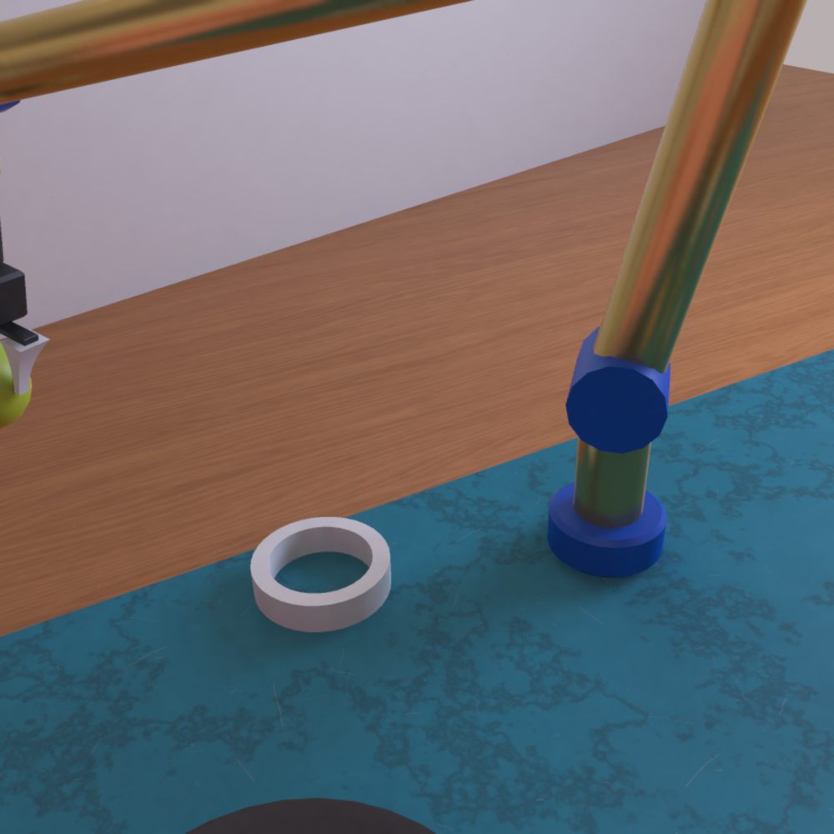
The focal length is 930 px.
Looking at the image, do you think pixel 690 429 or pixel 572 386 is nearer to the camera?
pixel 572 386

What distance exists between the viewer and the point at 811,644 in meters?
0.625

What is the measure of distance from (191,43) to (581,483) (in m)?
0.398

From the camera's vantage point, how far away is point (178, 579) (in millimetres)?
697

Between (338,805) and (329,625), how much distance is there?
0.518ft

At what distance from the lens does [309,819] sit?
0.497m

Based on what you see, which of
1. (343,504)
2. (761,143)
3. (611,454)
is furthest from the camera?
(761,143)

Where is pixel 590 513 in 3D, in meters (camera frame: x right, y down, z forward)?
(0.127, 0.071, 0.684)

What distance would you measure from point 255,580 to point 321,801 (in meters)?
0.190

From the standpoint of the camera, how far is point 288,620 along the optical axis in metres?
0.645

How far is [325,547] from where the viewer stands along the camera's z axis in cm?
71.9

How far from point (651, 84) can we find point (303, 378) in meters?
2.709

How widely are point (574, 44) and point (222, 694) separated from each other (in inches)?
141.82

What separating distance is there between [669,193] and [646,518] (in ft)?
0.821

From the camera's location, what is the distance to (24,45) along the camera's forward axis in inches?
24.08

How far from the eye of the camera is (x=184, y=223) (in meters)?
2.764

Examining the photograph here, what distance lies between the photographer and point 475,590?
67.9 centimetres

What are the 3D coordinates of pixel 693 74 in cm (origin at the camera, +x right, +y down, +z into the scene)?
(15.6, -19.3, 52.6)

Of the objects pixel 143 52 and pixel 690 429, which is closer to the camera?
pixel 143 52

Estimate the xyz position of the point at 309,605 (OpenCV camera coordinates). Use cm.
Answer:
(-7.3, 12.9, 63.3)

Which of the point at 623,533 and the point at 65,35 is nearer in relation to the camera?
the point at 65,35

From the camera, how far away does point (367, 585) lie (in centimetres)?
64.9

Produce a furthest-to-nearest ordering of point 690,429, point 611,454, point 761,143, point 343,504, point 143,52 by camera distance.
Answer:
1. point 761,143
2. point 343,504
3. point 690,429
4. point 611,454
5. point 143,52
